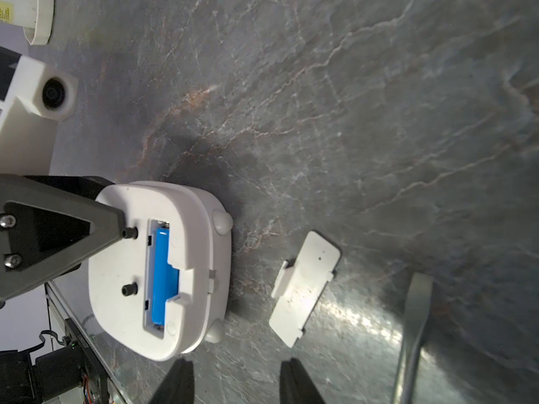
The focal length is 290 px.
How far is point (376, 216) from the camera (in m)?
0.108
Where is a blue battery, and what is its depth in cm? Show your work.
Pixel: (164, 273)
Endpoints: (162, 325), (168, 228)
Span in pixels = sqrt((168 - 162)^2 + (325 - 228)^2) = 97 px
Real span ≈ 5.0 cm
Distance = focal length * real span / span in pixels = 290 * 5.0 / 97 = 14.9 cm
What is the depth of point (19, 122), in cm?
16.6
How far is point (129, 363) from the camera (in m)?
0.327
